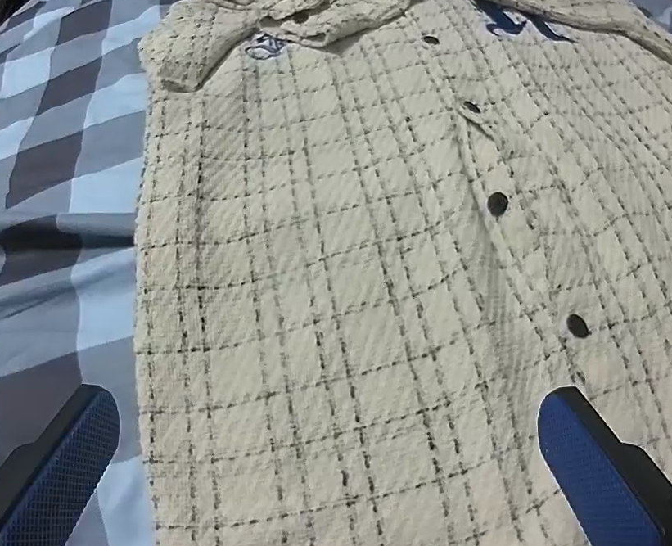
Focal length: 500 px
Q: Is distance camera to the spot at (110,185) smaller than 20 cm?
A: no
